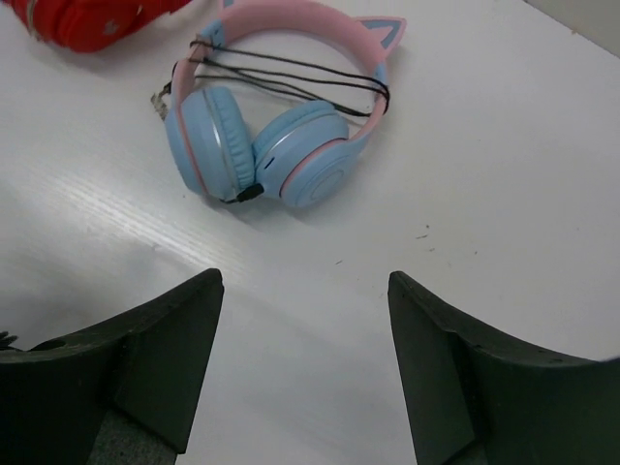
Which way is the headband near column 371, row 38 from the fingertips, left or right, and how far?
2.0 in right

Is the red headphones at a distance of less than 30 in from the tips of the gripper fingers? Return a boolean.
true

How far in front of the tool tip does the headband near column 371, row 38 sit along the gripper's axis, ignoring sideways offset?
10.4 in

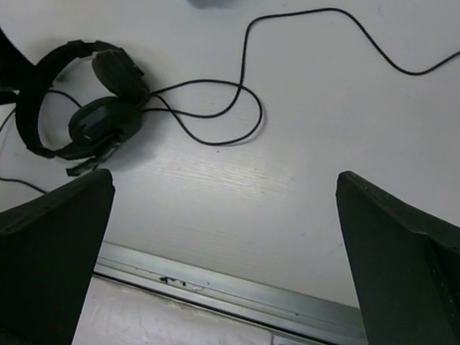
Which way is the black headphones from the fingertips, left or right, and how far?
5.9 in left

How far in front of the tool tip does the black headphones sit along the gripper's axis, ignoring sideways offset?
8.7 in

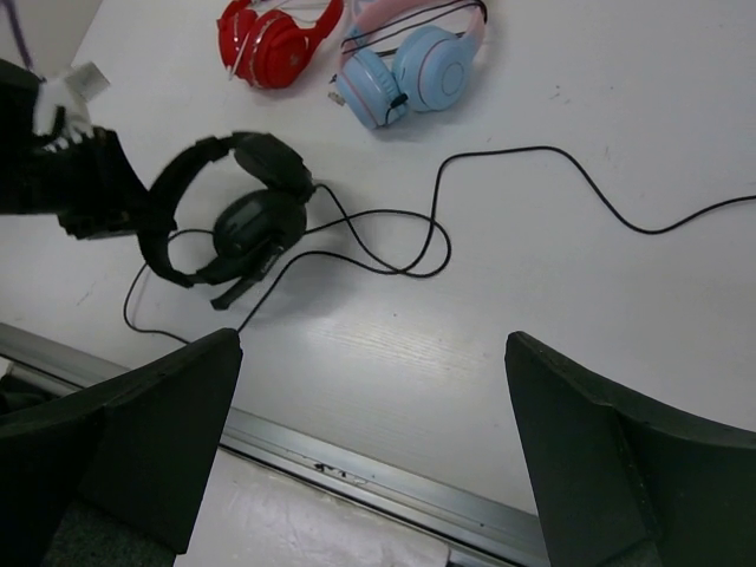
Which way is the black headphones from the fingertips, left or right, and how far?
4.2 in left

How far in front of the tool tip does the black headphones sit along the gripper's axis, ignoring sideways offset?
8.9 in

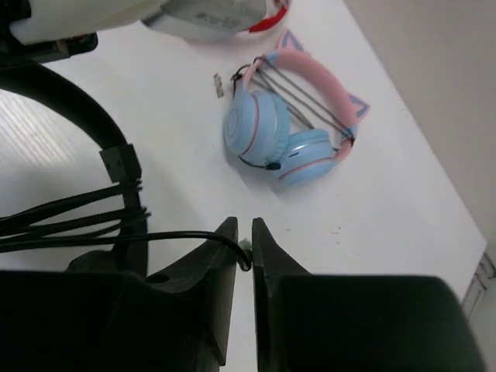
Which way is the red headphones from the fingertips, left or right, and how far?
1.2 in right

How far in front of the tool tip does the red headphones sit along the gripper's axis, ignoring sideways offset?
13.1 in

